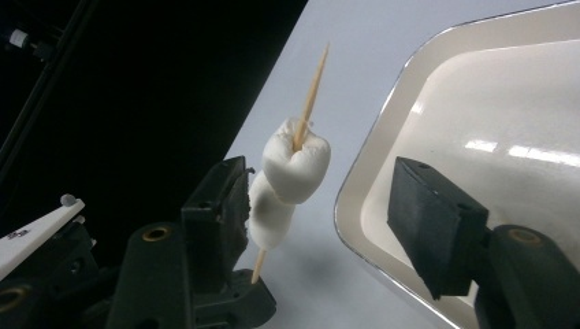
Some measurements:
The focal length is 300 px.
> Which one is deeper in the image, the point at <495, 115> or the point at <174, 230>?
The point at <495, 115> is further.
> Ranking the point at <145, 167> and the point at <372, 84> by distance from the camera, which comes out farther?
Probably the point at <145, 167>.
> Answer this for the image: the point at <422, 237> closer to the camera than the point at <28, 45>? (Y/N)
Y.
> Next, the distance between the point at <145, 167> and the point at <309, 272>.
Looks like 93.5 centimeters.
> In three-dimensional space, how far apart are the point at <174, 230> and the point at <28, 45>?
It's about 107.9 centimeters.
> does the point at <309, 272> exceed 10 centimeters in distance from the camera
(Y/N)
Y.
